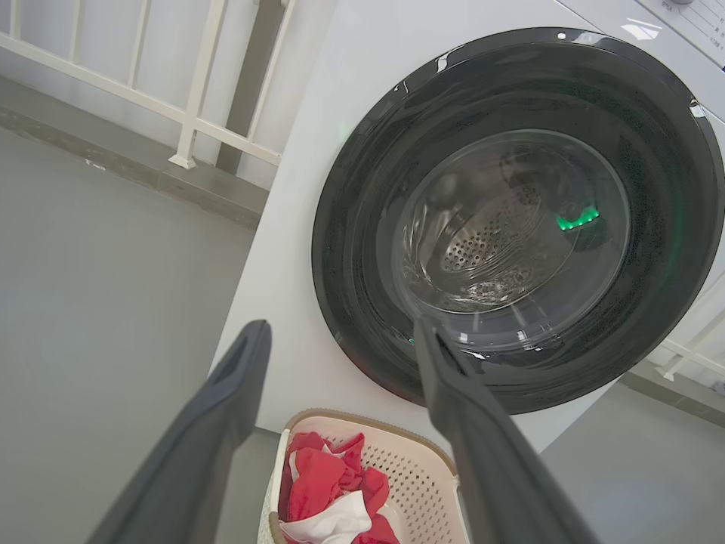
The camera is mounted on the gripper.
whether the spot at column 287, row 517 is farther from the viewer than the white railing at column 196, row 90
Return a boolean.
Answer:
false
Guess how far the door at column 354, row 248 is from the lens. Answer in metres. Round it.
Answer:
approx. 0.42 m
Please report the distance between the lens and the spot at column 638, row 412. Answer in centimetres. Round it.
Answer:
approx. 126 cm
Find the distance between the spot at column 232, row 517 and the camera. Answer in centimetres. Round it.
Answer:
approx. 50 cm
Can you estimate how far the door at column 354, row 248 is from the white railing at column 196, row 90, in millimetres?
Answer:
approx. 871 mm
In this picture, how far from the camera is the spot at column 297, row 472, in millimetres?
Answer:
approx. 498 mm
